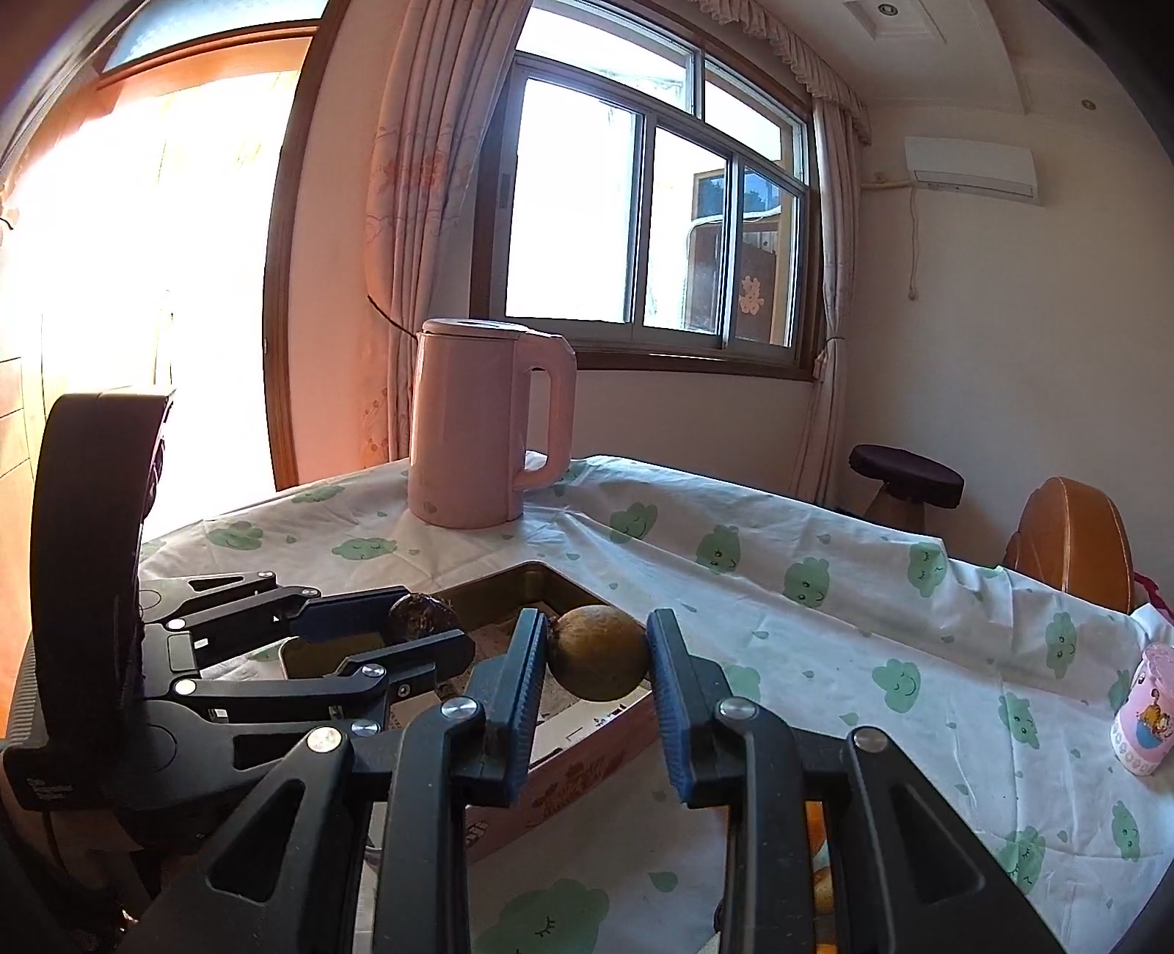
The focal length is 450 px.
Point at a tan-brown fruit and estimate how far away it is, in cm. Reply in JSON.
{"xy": [596, 650], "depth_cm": 10.8}
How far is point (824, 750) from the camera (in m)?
0.067
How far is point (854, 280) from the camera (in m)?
1.981
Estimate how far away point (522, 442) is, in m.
0.484
